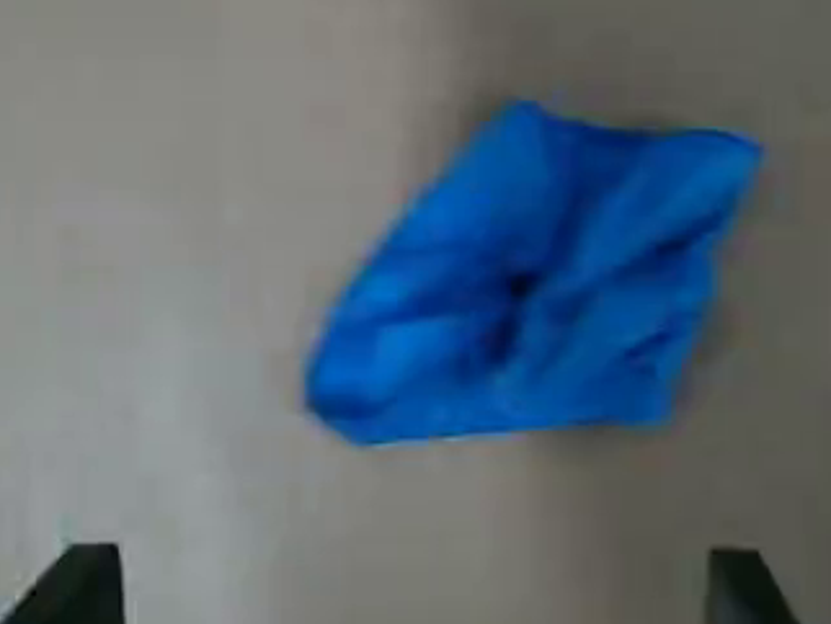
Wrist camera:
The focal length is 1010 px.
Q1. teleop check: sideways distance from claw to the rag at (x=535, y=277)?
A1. Right by 1.2 inches

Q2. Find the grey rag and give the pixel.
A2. There isn't a grey rag in this view.

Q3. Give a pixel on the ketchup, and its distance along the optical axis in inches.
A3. I can't spot any ketchup.

